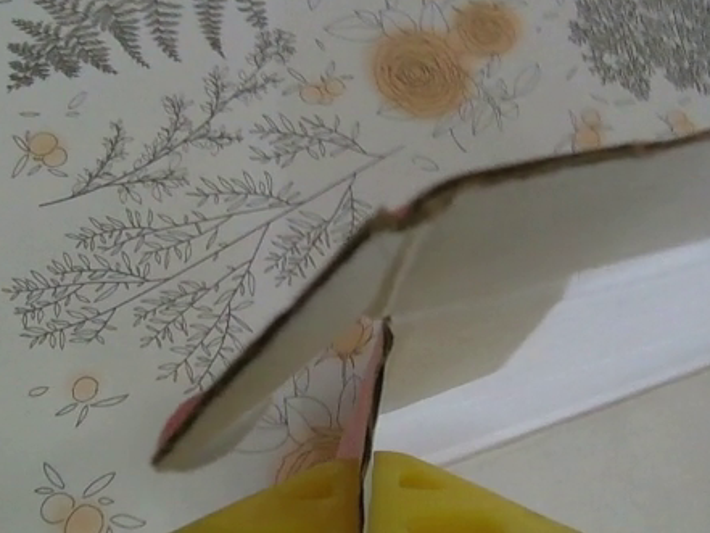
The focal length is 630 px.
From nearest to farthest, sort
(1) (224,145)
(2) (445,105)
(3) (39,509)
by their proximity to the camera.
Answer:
(3) (39,509)
(1) (224,145)
(2) (445,105)

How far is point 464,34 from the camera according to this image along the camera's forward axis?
27.9cm

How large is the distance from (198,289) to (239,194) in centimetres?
4.0

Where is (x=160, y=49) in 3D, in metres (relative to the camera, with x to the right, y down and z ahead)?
(-0.080, -0.089, 0.254)

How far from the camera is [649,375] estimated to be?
227mm

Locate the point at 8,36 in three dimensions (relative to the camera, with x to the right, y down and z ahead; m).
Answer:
(-0.138, -0.092, 0.246)

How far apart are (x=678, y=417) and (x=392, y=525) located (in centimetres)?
19.5

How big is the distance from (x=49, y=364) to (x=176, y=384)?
0.042 m

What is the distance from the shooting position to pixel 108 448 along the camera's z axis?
20.2 cm

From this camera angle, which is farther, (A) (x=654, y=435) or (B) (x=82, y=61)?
(B) (x=82, y=61)

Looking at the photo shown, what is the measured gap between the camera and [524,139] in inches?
10.43

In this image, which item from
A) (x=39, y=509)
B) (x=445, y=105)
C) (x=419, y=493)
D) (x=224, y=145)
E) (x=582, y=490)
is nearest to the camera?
(x=419, y=493)

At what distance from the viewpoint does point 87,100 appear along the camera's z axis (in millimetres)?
242

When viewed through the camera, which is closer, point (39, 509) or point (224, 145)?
point (39, 509)

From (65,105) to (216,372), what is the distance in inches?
4.75

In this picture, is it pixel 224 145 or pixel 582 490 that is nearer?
pixel 582 490

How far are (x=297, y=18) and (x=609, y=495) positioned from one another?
223mm

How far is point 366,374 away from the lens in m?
0.222

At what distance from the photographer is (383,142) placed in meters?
0.255

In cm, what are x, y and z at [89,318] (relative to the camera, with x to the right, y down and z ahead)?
(-9.1, 1.8, 21.5)

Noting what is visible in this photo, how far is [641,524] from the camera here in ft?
0.699

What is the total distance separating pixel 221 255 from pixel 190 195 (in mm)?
27

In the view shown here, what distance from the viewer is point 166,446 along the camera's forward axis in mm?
205
